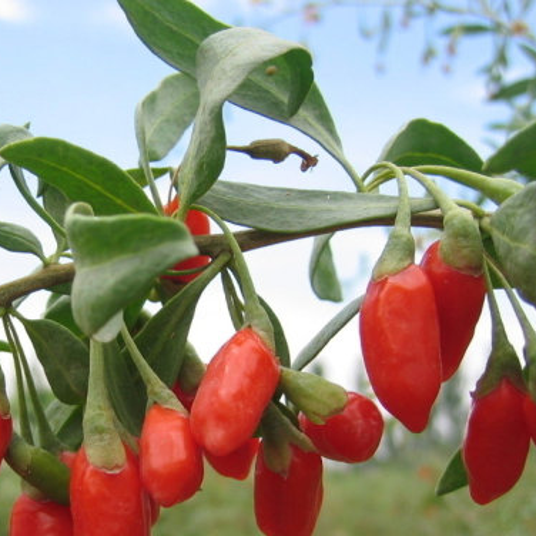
Estimate how far from the lens the brown branch is. Reply in plain English.

I'd estimate 19.6 centimetres.

Not the pixel distance, the real one: how far is the brown branch near column 63, row 275 from the green leaf near column 301, row 207? Reply in plain English.

The distance is about 3.4 centimetres.

Give the 3D distance separating point column 401, row 382 and the elongated red fruit near column 402, row 345. Reply in plain English.

My estimate is 0.5 centimetres.

